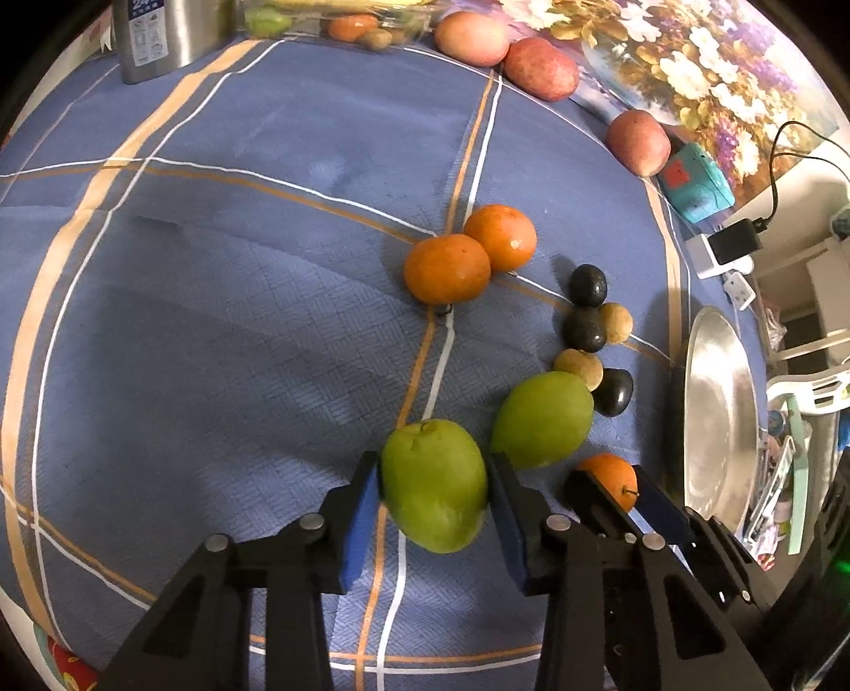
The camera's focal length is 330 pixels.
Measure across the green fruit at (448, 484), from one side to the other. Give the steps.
True size ≈ 3.5 cm
Opposite edges: (383, 492), (486, 481)
Size in pixels = √((486 - 383)² + (492 - 481)²) = 104 px
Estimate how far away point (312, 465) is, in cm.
11.9
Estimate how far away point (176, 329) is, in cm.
10.7
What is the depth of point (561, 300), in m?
0.177
